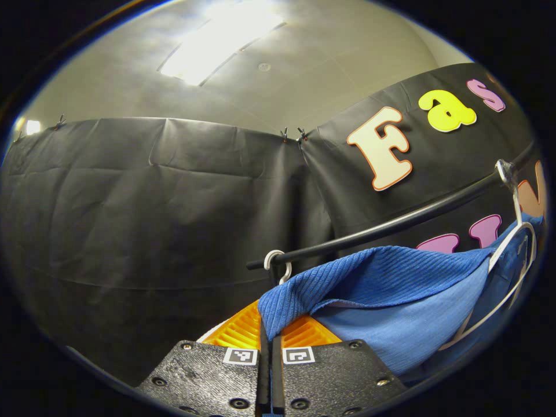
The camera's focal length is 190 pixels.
Input: What's the depth to the black rail at (398, 223)? A rough figure will do. Reply in plain English.
Output: Estimated at 18 centimetres.
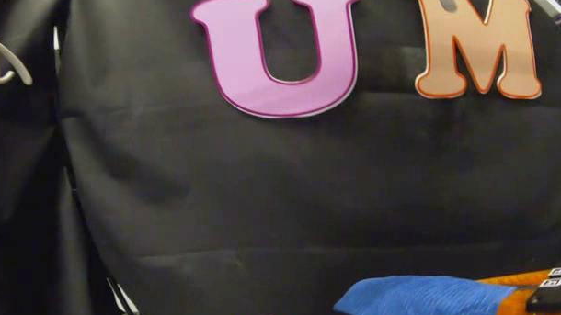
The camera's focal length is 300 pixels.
Input: What's the depth to the surface at (360, 223)? A rough figure will do. Reply in plain English.
Output: Estimated at 54 centimetres.
